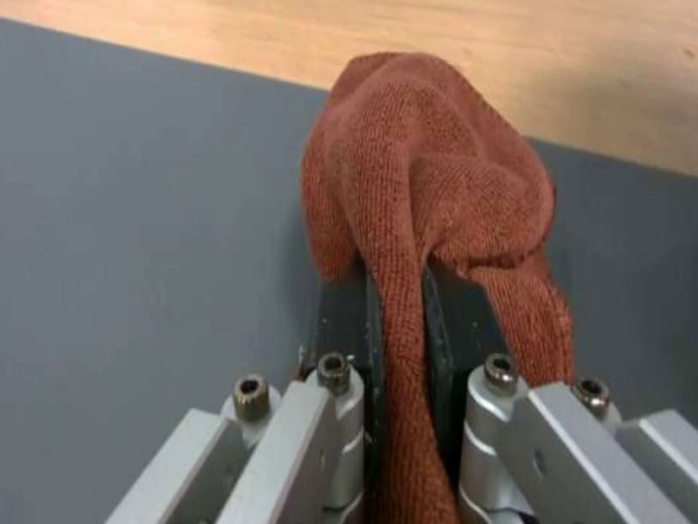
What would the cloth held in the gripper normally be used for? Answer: Wiping or drying things
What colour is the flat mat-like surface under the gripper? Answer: The flat surface is dark grey.
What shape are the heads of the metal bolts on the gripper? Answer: The bolt heads are round, with a recessed socket in the top.
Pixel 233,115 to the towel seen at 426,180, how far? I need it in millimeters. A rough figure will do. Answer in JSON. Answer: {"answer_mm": 218}
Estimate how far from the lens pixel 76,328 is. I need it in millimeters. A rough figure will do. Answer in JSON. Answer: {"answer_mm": 210}
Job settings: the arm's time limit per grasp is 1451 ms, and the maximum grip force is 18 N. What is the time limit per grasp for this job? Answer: The time limit per grasp is 1451 ms.
